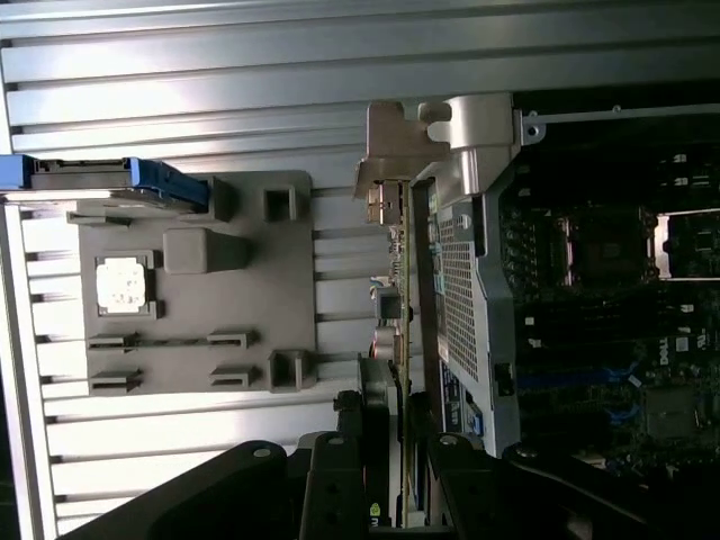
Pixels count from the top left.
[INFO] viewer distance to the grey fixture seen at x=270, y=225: 416 mm
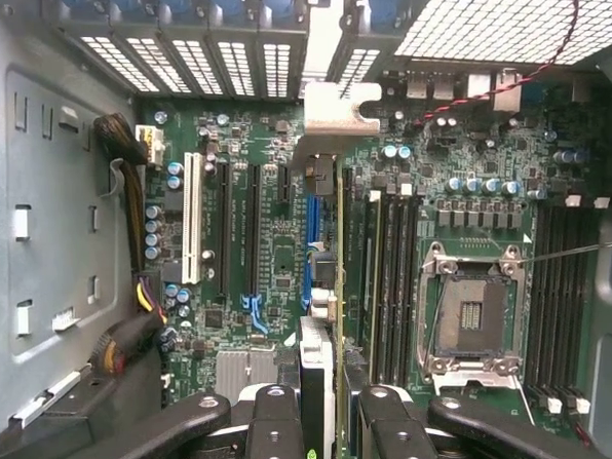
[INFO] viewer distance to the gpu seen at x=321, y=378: 128 mm
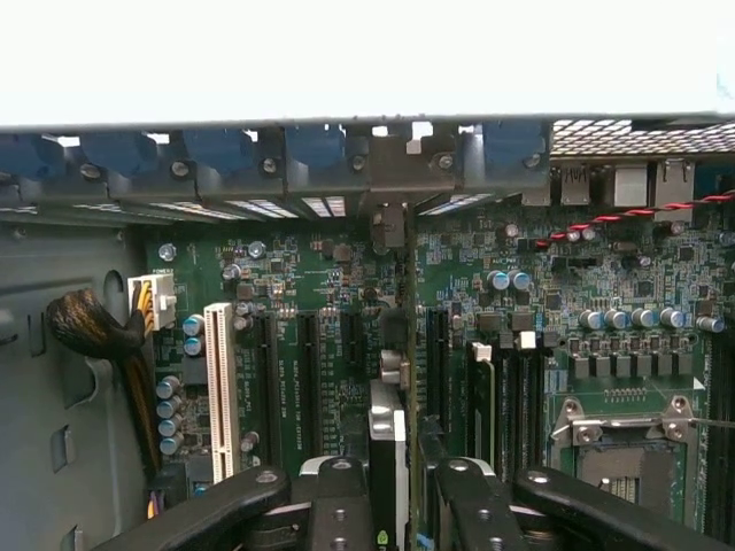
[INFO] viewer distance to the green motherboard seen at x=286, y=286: 215 mm
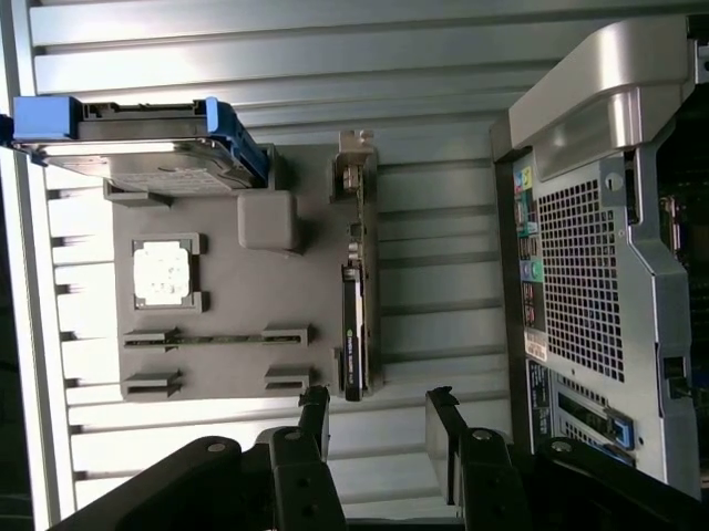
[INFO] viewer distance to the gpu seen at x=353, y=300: 285 mm
